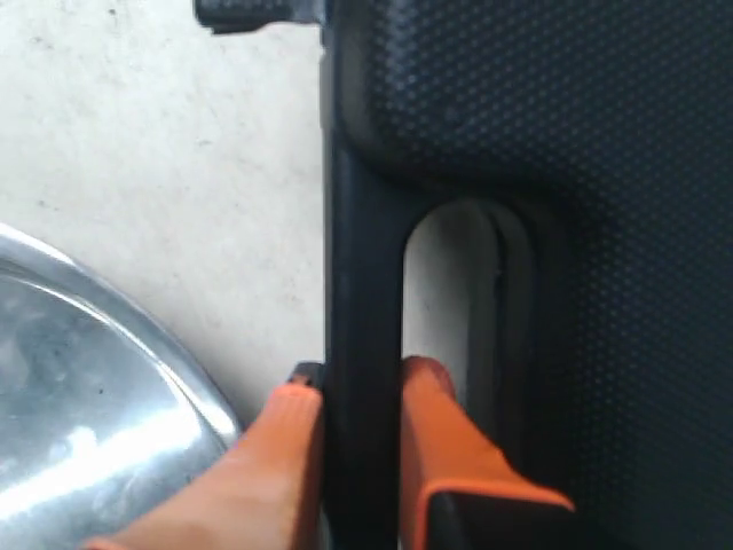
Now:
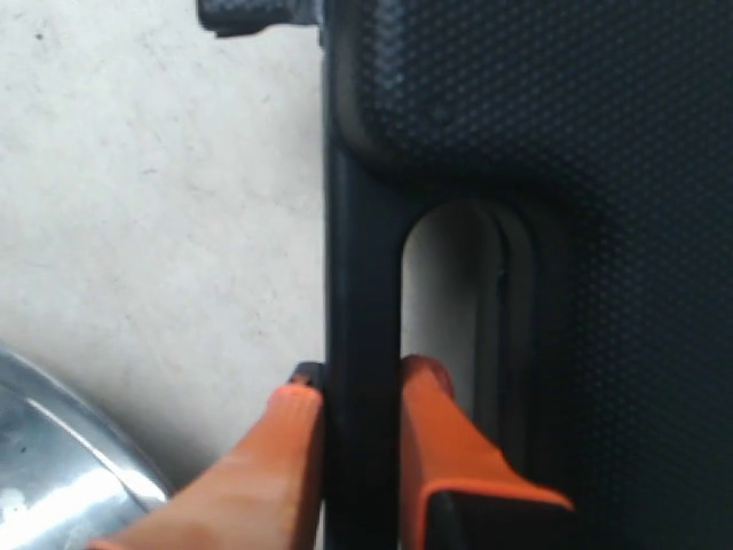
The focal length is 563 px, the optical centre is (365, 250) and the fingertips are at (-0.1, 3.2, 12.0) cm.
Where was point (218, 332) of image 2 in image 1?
[256, 295]
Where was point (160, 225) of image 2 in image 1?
[211, 193]
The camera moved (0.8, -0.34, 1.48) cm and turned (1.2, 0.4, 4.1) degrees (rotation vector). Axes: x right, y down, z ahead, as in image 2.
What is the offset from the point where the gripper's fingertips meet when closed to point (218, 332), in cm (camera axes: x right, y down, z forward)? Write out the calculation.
Match in image 1: (256, 295)
Lens distortion: small
Corrected for the turn = (256, 295) rotated by (-1.2, -0.4, -4.1) degrees = (256, 315)
Disparity in x = 256 − 218 = 38 px
Pixels from centre = 256 − 365 = -109 px
Depth = (focal length × move right − pixels from centre × move ahead) / disparity = (563 × 0.8 − (-109) × 1.48) / 38 = (450.4 − (-161.32)) / 38 = 611.72 / 38 = 16.1 cm
Right of the camera = (x − centre x) × depth / focal length = (218 − 365) × 16.1 / 563 = -4.2 cm
Down from the camera = (y − centre y) × depth / focal length = (332 − 250) × 16.1 / 563 = 2.3 cm
From the fingertips = (right, down, depth) − fingertips = (-4.2, 2.3, 16.1) − (-0.1, 3.2, 12.0) = (-4.1, -0.9, 4.1) cm
Between the fingers? no
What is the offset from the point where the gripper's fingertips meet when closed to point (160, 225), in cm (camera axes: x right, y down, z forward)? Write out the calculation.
Match in image 1: (211, 193)
Lens distortion: small
Corrected for the turn = (211, 193) rotated by (-1.2, -0.4, -4.1) degrees = (204, 216)
Disparity in x = 204 − 160 = 44 px
Pixels from centre = 204 − 365 = -161 px
Depth = (focal length × move right − pixels from centre × move ahead) / disparity = (563 × 0.8 − (-161) × 1.48) / 44 = (450.4 − (-238.28)) / 44 = 688.68 / 44 = 15.7 cm
Right of the camera = (x − centre x) × depth / focal length = (160 − 365) × 15.7 / 563 = -5.7 cm
Down from the camera = (y − centre y) × depth / focal length = (225 − 250) × 15.7 / 563 = -0.7 cm
From the fingertips = (right, down, depth) − fingertips = (-5.7, -0.7, 15.7) − (-0.1, 3.2, 12.0) = (-5.6, -3.9, 3.7) cm
Between the fingers? no
